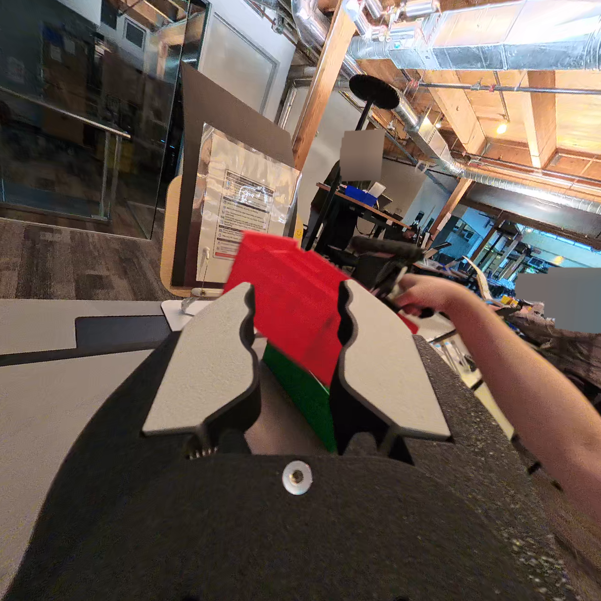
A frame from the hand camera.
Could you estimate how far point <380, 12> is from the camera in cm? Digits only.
247.1
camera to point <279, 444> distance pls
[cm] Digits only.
45.3
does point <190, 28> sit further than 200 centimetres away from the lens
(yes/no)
Yes.
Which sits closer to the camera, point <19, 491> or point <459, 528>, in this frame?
point <459, 528>
